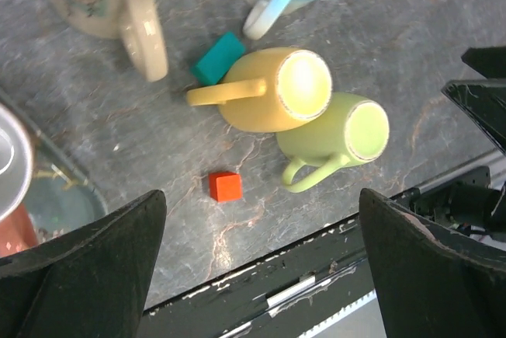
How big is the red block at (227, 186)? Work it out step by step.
Actual size ≈ 3.2 cm
Edge pixels: (209, 188), (241, 185)
Apparent size = √((241 - 209)² + (188 - 185)²) = 32 px
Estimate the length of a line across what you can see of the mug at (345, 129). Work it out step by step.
Actual size ≈ 11.4 cm
Edge pixels: (286, 156), (385, 112)
Apparent size = √((385 - 286)² + (156 - 112)²) = 108 px
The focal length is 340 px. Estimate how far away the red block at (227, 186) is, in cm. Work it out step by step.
Depth = focal length · actual size / apparent size = 340 · 3.2 / 32 = 34.0 cm
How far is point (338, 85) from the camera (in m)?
0.419
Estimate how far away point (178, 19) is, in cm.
32.0
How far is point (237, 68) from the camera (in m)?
0.310
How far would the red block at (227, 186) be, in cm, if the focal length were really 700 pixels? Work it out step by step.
Depth = focal length · actual size / apparent size = 700 · 3.2 / 32 = 70.0 cm
